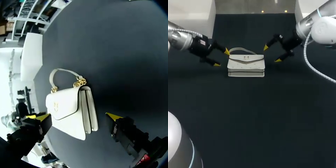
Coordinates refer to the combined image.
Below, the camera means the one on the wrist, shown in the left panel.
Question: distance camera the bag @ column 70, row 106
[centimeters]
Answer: 17 cm

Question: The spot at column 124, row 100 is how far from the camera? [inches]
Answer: 6 in

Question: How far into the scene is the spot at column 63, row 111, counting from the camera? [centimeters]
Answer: 19 cm

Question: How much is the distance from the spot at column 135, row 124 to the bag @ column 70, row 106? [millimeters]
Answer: 161 mm

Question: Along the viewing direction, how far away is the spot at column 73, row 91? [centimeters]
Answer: 17 cm

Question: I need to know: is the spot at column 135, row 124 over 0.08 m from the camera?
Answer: Yes

